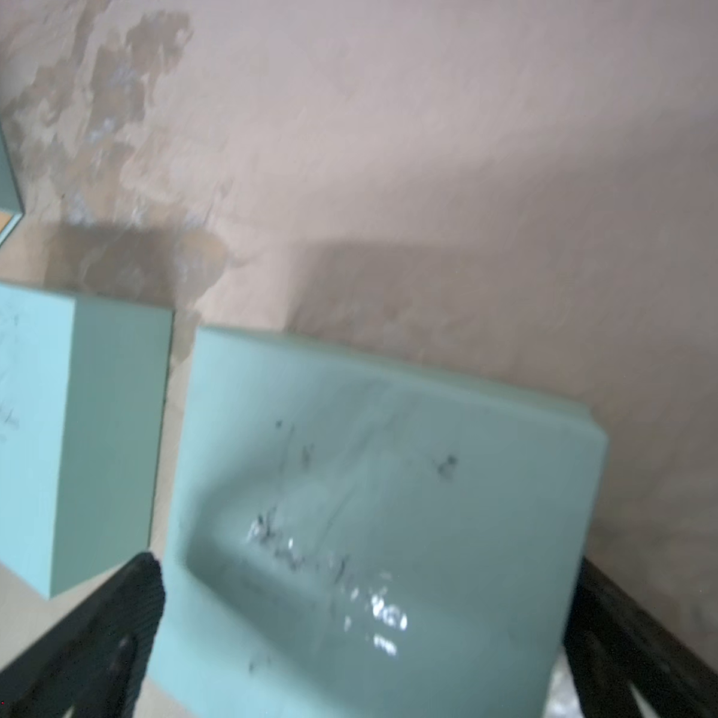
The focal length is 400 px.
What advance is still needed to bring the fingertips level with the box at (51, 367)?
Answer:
It's 2.0 in.
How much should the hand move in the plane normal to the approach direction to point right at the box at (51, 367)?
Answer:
Go 3.9 in to the left and 1.1 in up.
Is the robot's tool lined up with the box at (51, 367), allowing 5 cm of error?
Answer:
No.
